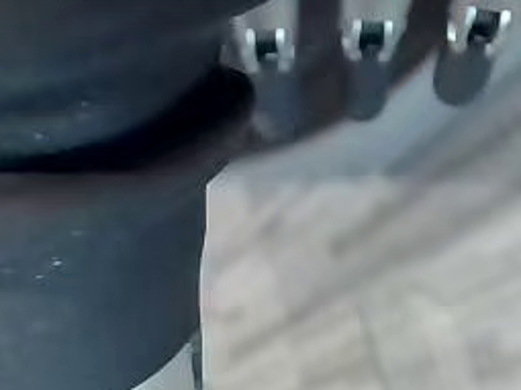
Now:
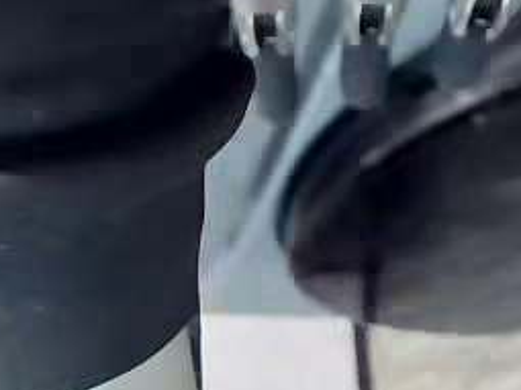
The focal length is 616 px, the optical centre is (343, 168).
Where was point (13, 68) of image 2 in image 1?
on the gripper
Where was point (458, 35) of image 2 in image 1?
on the gripper
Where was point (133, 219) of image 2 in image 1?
on the gripper
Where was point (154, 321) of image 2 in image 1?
on the gripper
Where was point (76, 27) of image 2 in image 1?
on the gripper
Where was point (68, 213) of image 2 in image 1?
on the gripper
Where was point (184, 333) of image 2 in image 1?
on the gripper
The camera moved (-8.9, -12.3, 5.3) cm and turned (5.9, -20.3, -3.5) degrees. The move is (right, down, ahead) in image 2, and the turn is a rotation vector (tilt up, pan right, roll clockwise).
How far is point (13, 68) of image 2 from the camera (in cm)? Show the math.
Match in image 1: it moves with the camera, so can't triangulate
Estimated depth ≈ 5.0 cm
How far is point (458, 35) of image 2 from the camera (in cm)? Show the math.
Match in image 1: it moves with the camera, so can't triangulate
Estimated depth ≈ 15.5 cm
